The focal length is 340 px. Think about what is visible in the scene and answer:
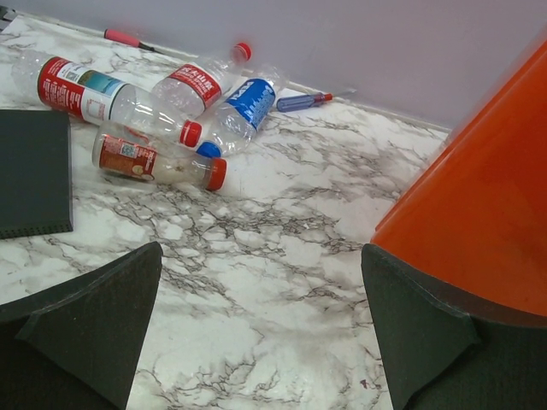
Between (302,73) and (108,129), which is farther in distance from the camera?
(302,73)

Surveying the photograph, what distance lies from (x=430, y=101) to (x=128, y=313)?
28.45 inches

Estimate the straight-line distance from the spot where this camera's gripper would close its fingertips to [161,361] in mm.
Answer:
222

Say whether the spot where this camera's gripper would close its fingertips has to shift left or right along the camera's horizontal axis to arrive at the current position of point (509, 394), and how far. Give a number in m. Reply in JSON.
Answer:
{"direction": "right", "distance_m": 0.049}

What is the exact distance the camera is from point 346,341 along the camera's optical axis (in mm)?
374

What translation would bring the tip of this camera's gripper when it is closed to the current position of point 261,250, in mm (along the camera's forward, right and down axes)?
(258, -12, 31)

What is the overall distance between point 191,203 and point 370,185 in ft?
0.943

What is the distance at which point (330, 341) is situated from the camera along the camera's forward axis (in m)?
0.369

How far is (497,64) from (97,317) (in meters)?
0.764

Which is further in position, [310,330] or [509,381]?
[310,330]

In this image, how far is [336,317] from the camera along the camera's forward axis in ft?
1.271

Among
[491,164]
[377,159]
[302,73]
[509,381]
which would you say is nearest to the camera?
[509,381]

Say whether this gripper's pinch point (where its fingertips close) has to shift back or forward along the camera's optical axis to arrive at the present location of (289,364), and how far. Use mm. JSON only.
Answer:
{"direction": "forward", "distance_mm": 191}

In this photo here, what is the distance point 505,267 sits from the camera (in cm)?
34.0

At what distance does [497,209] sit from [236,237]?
0.904ft

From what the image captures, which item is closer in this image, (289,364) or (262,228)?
(289,364)

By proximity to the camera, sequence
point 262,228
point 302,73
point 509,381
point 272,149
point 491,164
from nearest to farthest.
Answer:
point 509,381 < point 491,164 < point 262,228 < point 272,149 < point 302,73

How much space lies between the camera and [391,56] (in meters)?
0.610

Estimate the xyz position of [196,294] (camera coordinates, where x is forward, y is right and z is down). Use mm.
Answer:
(352, -84, 90)

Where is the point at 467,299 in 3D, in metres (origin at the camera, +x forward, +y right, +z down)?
(0.085, 0.049, 0.023)

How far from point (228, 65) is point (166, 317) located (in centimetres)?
43.0

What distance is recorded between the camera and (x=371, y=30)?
57.3 cm

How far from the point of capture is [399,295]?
105mm

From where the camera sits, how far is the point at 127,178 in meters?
0.408

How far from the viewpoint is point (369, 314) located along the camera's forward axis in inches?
15.83

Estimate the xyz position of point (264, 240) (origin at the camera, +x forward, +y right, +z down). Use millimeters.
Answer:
(417, -15, 39)

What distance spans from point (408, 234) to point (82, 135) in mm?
424
